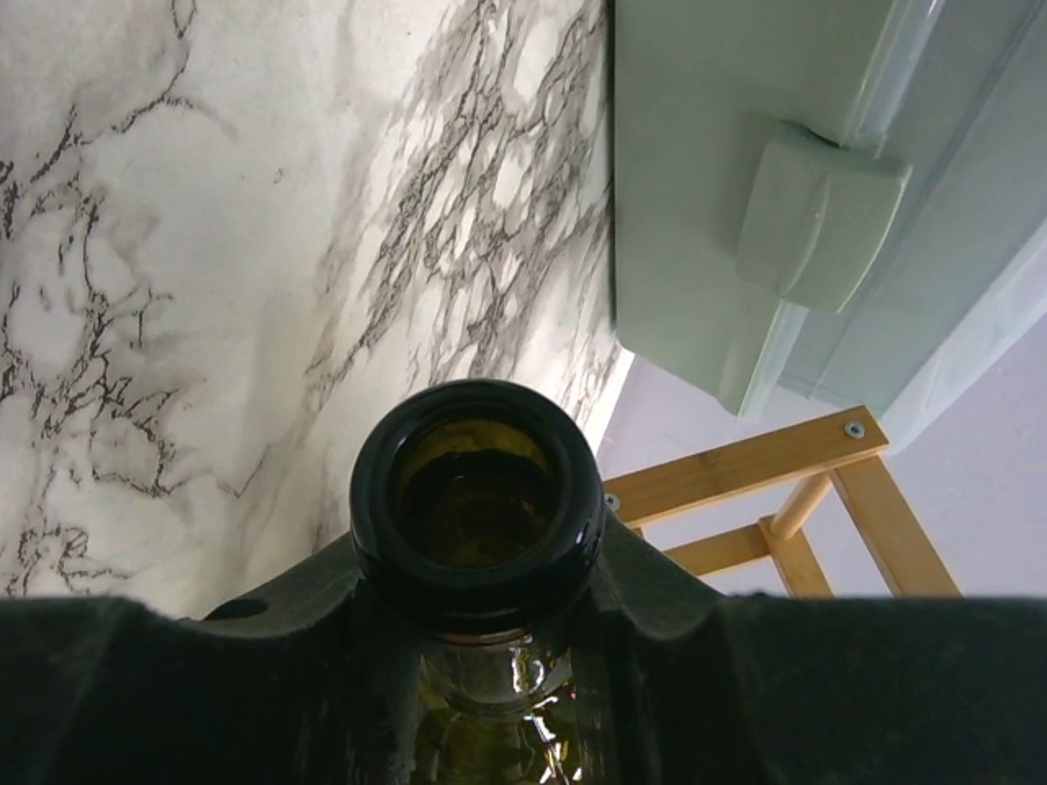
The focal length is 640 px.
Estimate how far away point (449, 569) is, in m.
0.089
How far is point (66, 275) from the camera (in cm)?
12.1
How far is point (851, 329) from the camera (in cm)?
33.3
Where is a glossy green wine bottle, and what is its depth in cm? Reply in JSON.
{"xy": [478, 494], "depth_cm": 11.8}
